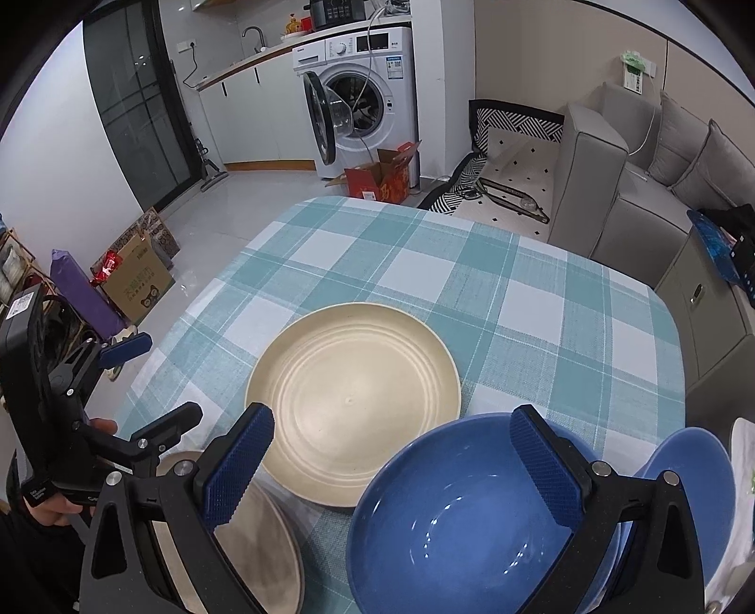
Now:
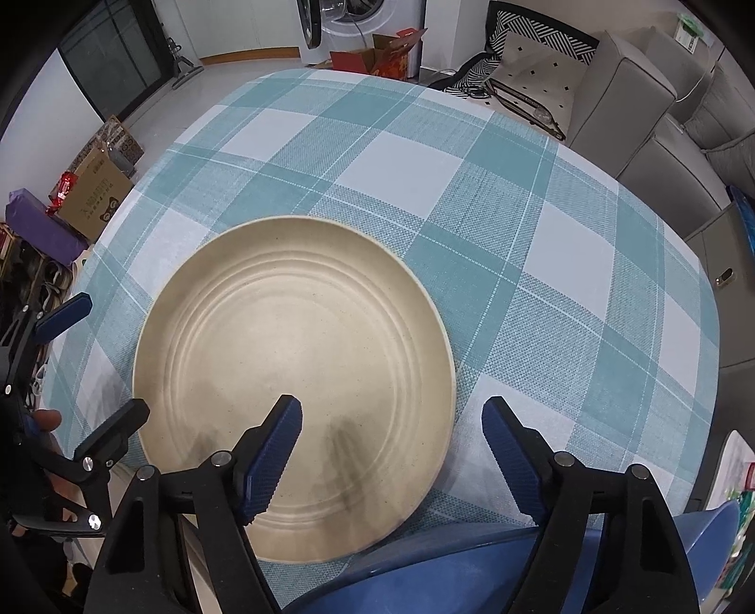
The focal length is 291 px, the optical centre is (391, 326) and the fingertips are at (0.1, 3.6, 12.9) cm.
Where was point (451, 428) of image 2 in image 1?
[459, 416]
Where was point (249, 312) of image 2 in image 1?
[331, 363]
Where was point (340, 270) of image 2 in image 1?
[389, 334]
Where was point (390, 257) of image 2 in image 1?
[419, 323]
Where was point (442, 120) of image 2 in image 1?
[440, 236]
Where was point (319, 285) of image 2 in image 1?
[376, 344]
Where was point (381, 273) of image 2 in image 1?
[414, 334]
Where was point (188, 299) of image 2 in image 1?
[285, 355]
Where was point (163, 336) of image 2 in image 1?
[267, 379]
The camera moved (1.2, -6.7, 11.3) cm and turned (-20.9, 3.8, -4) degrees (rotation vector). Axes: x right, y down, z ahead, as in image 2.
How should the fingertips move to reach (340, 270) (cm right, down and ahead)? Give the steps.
Same point in image 1: (389, 334)
Lens distortion: small
With the camera's turn undone = (389, 334) rotated by (20.9, -3.8, 4) degrees = (372, 223)
Disparity in y = 223 - 270 = -47 px
Pixels from centre = 223 - 326 = -103 px
Depth = (focal length · move down - pixels from centre · move ahead) / disparity = (291 · (-6.7) - (-103) · 11.3) / (-47) = (-1949.7 - (-1163.9)) / (-47) = -785.8 / (-47) = 16.7 cm
Right of the camera = (x - centre x) · depth / focal length = (340 - 391) · 16.7 / 291 = -2.9 cm
Down from the camera = (y - centre y) · depth / focal length = (270 - 326) · 16.7 / 291 = -3.2 cm
Offset = (right, down, depth) - fingertips = (-2.9, -3.2, 16.7) - (0.1, 3.6, 12.9) = (-3.0, -6.8, 3.8) cm
If I closed now, would that point be between the fingertips? no
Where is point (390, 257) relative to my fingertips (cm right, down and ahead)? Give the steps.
Same point in image 1: (419, 323)
Lens distortion: small
With the camera's turn undone = (419, 323) rotated by (20.9, -3.8, 4) degrees = (405, 213)
Disparity in y = 213 - 257 = -44 px
Pixels from centre = 213 - 326 = -113 px
Depth = (focal length · move down - pixels from centre · move ahead) / disparity = (291 · (-6.7) - (-113) · 11.3) / (-44) = (-1949.7 - (-1276.9)) / (-44) = -672.8 / (-44) = 15.3 cm
Right of the camera = (x - centre x) · depth / focal length = (390 - 391) · 15.3 / 291 = -0.1 cm
Down from the camera = (y - centre y) · depth / focal length = (257 - 326) · 15.3 / 291 = -3.6 cm
Offset = (right, down, depth) - fingertips = (-0.1, -3.6, 15.3) - (0.1, 3.6, 12.9) = (-0.2, -7.2, 2.4) cm
If I closed now, would that point be between the fingertips? no
